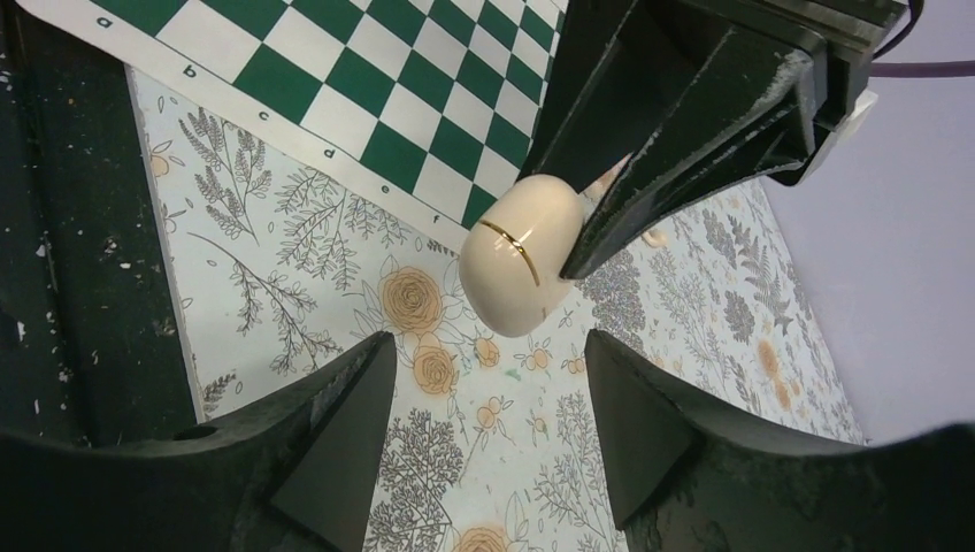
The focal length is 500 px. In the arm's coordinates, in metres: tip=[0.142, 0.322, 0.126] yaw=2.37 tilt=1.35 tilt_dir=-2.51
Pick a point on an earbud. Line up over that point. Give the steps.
Earbud: pixel (519, 242)
Where the gripper would land: (489, 342)
Gap right in the image ≈ -0.007 m, ignoring height (the point only appears right of the landing spot because of the viewpoint)
Gap up in the image ≈ 0.022 m
Image right, in the arm's axes = (cos(yaw), sin(yaw)) = (cos(2.37), sin(2.37)) = (-0.717, 0.697)
Image up, in the arm's axes = (-sin(yaw), cos(yaw)) = (-0.697, -0.717)
Move = gap right · image right + gap up · image up = -0.007 · (-0.717, 0.697) + 0.022 · (-0.697, -0.717) = (-0.010, -0.021) m
Goal = tip + move = (0.142, 0.322) + (-0.010, -0.021) = (0.132, 0.301) m
Distance to move = √((-0.010)² + (-0.021)²) = 0.023 m
Lined up to begin with (within 0.02 m)? 0.023 ≥ 0.02, so no
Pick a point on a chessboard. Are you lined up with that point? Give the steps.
Chessboard: pixel (388, 86)
Where the gripper would land: (489, 342)
Gap right in the image ≈ 0.004 m
Gap up in the image ≈ 0.202 m
Image right, in the arm's axes = (cos(yaw), sin(yaw)) = (cos(2.37), sin(2.37)) = (-0.717, 0.697)
Image up, in the arm's axes = (-sin(yaw), cos(yaw)) = (-0.697, -0.717)
Move = gap right · image right + gap up · image up = 0.004 · (-0.717, 0.697) + 0.202 · (-0.697, -0.717) = (-0.144, -0.142) m
Goal = tip + move = (0.142, 0.322) + (-0.144, -0.142) = (-0.002, 0.180) m
Distance to move = √((-0.144)² + (-0.142)²) = 0.202 m
Lined up (within 0.02 m)? 0.202 ≥ 0.02, so no
